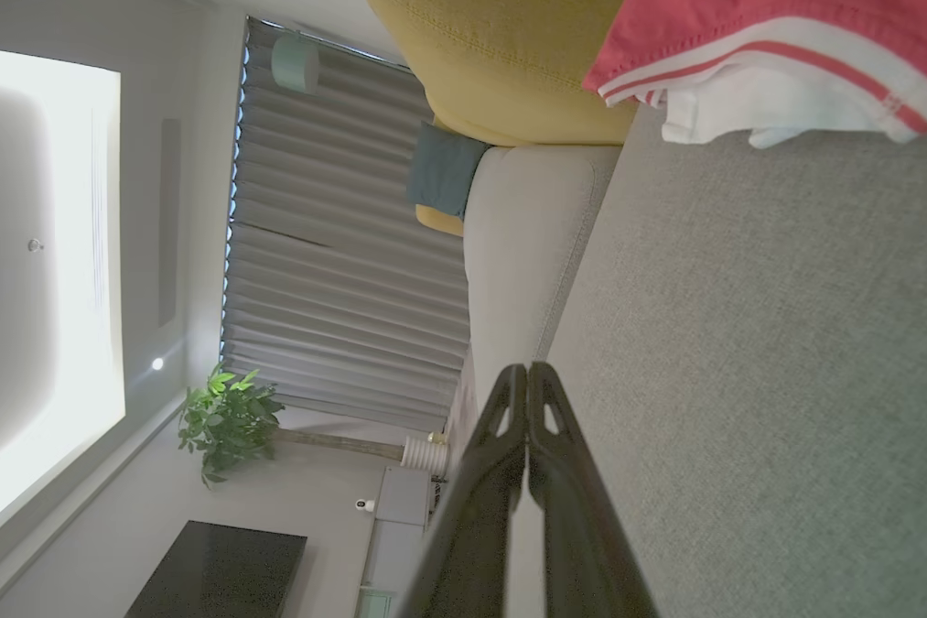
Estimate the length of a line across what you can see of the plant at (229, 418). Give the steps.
Actual size ≈ 69.5 cm
Endpoints: (180, 442), (272, 399)
Apparent size = √((272 − 180)² + (442 − 399)²) = 102 px
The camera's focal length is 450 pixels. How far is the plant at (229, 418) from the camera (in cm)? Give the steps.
Depth = focal length × actual size / apparent size = 450 × 69.5 / 102 = 306.6 cm
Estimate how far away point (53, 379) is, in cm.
259.6
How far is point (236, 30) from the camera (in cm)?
300.4
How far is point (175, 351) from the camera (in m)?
3.728
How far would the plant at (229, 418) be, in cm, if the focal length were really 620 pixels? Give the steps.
Depth = focal length × actual size / apparent size = 620 × 69.5 / 102 = 422.5 cm
